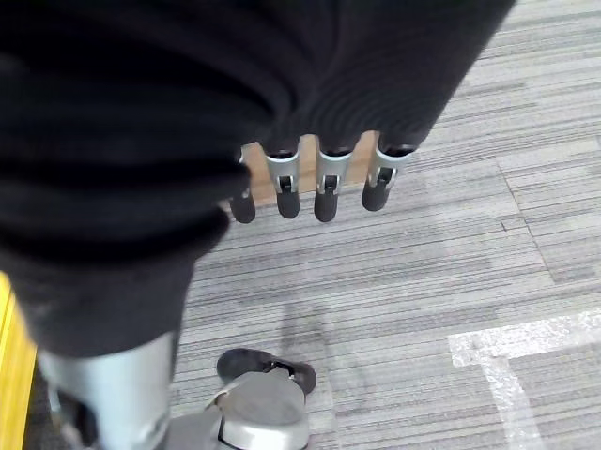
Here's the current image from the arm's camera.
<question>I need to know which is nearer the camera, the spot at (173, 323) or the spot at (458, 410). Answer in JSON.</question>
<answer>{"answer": "spot at (173, 323)"}</answer>
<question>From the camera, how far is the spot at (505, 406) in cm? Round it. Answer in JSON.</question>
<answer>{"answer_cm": 48}</answer>
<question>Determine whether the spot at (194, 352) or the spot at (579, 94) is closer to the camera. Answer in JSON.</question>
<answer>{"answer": "spot at (194, 352)"}</answer>
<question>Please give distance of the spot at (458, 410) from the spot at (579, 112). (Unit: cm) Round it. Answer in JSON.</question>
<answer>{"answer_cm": 68}</answer>
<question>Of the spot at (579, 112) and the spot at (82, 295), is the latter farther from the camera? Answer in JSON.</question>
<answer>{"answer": false}</answer>
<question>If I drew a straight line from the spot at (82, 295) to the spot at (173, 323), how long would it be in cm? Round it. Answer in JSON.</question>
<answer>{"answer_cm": 3}</answer>
